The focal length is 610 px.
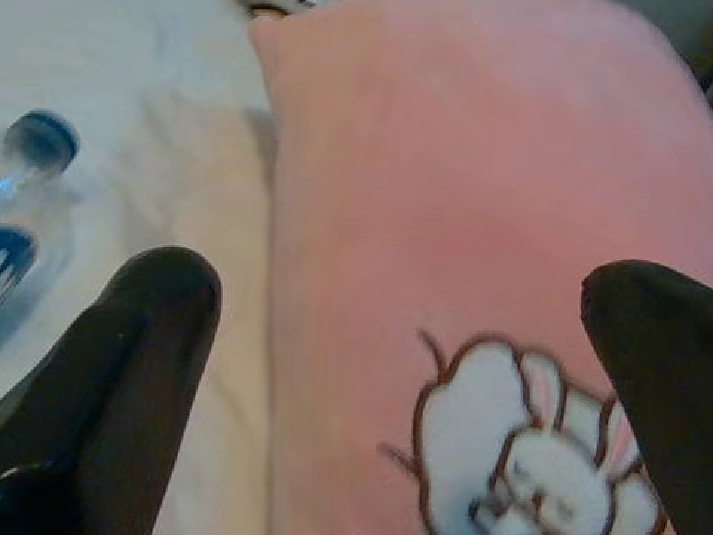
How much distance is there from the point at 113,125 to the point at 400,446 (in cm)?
28.2

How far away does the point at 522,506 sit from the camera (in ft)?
0.601

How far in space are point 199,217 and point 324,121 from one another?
0.322ft

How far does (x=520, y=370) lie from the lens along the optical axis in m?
0.198

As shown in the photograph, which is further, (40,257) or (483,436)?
(40,257)

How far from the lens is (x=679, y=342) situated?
8.3 cm

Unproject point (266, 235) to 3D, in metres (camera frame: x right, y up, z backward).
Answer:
(-0.052, 0.019, -0.354)

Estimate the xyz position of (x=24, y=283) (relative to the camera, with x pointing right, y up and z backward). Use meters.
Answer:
(-0.146, -0.007, -0.266)

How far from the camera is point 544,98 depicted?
26.8 cm

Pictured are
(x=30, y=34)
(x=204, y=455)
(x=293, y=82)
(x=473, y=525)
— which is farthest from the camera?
(x=30, y=34)

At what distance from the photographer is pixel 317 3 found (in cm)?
54.3

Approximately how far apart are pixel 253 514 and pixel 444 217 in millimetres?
136

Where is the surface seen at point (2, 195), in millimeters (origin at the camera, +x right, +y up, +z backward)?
(-173, 35, -293)

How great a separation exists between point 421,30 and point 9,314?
232 millimetres

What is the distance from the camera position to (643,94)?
0.285m

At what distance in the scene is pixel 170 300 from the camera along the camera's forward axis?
8.5 cm

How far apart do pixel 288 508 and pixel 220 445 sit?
0.046 meters

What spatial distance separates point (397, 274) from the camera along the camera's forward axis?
0.746 ft

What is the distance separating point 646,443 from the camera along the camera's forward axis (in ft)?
0.287

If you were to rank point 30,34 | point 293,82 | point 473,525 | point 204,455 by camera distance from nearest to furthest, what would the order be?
1. point 473,525
2. point 204,455
3. point 293,82
4. point 30,34

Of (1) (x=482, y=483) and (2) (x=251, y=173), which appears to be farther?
(2) (x=251, y=173)

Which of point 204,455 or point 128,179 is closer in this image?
point 204,455

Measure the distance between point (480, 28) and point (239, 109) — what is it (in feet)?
0.670
